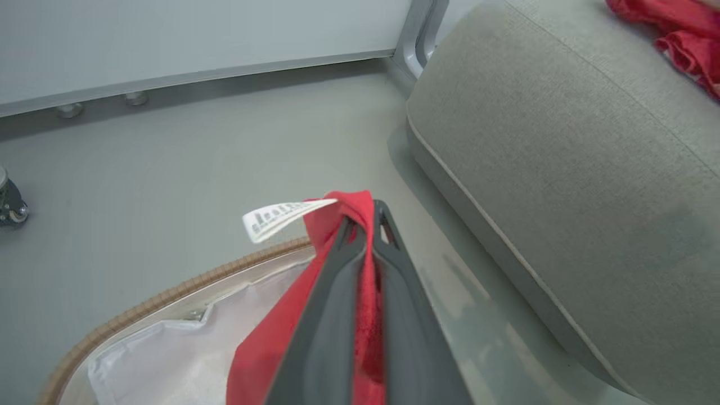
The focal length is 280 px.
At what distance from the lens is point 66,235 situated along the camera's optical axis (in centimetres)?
35.7

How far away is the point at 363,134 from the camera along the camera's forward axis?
1.963 ft

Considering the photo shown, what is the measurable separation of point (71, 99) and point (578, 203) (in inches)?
27.63

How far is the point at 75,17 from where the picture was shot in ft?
1.048

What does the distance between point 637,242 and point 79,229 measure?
683mm

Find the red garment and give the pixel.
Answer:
[270, 343]

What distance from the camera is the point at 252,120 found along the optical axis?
0.541 meters

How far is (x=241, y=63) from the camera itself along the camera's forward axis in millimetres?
496

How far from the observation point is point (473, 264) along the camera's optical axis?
49.6cm

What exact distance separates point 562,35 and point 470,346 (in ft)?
1.423

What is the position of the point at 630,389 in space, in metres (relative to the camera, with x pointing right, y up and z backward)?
(0.339, -0.249, -0.319)

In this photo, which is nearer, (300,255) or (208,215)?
(300,255)

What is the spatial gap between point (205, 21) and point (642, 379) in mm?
757

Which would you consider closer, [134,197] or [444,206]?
[134,197]

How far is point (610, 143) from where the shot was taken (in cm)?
26.6

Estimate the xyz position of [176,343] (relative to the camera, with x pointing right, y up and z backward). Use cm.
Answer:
(-17.4, -14.3, -25.0)

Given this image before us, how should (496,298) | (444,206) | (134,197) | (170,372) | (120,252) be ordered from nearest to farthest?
(170,372) → (120,252) → (134,197) → (496,298) → (444,206)

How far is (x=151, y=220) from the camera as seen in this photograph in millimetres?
397
